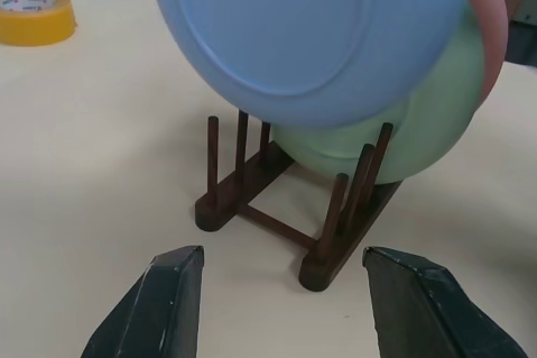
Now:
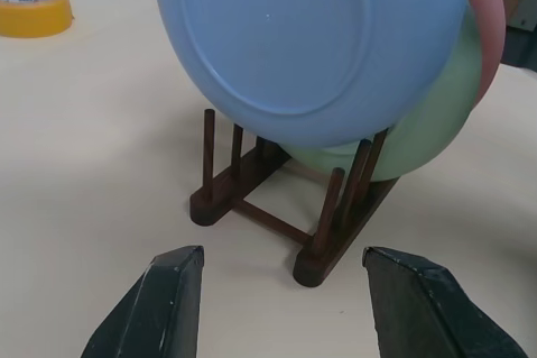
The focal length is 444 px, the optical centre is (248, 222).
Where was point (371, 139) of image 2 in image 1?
[375, 143]
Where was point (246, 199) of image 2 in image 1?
[250, 204]
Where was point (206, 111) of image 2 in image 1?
[210, 118]
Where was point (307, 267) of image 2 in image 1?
[313, 272]
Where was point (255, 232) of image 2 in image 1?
[259, 238]
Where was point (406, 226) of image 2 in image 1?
[411, 228]
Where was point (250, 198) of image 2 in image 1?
[255, 203]
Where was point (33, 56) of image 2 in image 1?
[37, 64]
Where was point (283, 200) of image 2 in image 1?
[287, 204]
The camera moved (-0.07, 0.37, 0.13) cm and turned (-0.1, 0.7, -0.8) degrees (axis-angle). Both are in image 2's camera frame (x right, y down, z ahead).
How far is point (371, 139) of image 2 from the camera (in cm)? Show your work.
Same point in image 1: (375, 143)
Lens distortion: small
Corrected for the turn = (375, 143) rotated by (0.1, -0.7, 0.8) degrees = (370, 144)
Shift in y = 144 - 139 = 5 px, too small to triangulate
Depth ~ 29.0 cm
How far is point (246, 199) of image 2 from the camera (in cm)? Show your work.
Same point in image 1: (250, 204)
Lens distortion: small
Corrected for the turn = (250, 204) rotated by (0.1, -0.7, 0.8) degrees = (245, 203)
Shift in y = 203 - 199 = 4 px, too small to triangulate
Depth ~ 35.4 cm
